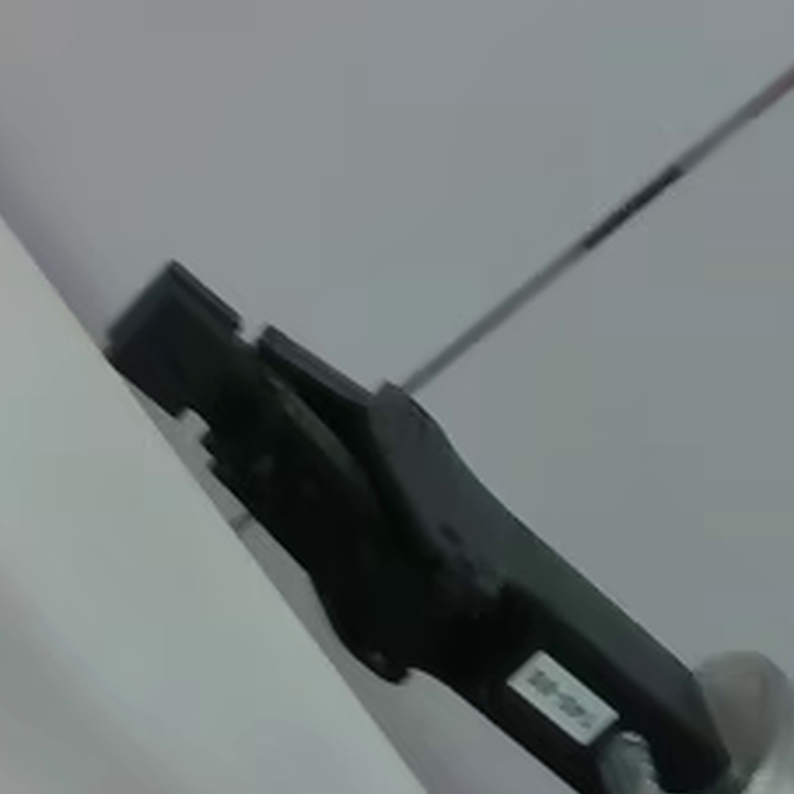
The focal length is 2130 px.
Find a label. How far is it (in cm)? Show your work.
Pixel: (571, 708)
Opposite edges: (522, 664), (599, 730)
Apparent size = √((599 − 522)² + (730 − 664)²) = 101 px
Physical size ≈ 2.4 cm
Depth = focal length × physical size / apparent size = 2130 × 2.4 / 101 = 50.6 cm
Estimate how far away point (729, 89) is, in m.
0.722
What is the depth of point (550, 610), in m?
0.487
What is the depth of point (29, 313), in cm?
76.6
